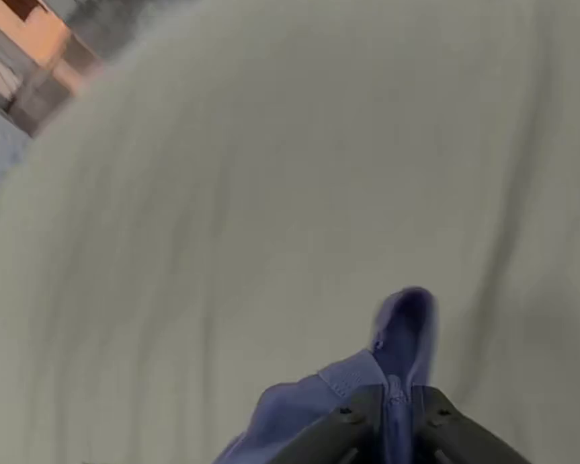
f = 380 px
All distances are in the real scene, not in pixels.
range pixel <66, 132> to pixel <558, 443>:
0.851 metres.
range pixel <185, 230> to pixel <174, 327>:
0.080 metres.
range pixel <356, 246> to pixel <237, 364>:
0.106 metres.
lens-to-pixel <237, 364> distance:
0.234 metres.
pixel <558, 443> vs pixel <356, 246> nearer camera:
Pixel <558, 443>.
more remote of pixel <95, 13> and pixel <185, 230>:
Pixel <95, 13>.
